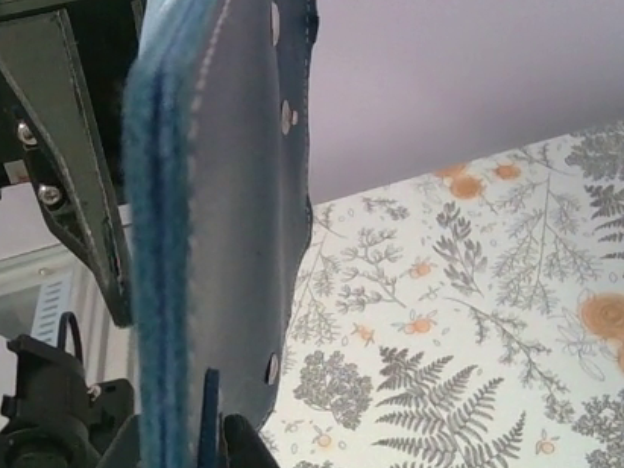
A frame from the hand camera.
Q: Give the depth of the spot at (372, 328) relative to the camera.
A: 0.550m or so.
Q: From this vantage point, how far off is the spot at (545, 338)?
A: Close to 0.514m.
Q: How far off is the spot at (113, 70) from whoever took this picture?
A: Its depth is about 0.166m.
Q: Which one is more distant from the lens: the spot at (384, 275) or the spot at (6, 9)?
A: The spot at (384, 275), by depth.
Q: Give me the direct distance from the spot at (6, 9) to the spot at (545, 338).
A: 0.455m
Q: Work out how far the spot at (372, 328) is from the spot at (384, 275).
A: About 0.057m.
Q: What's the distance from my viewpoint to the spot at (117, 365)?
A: 0.578m or so.
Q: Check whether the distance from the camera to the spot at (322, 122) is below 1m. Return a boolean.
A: True
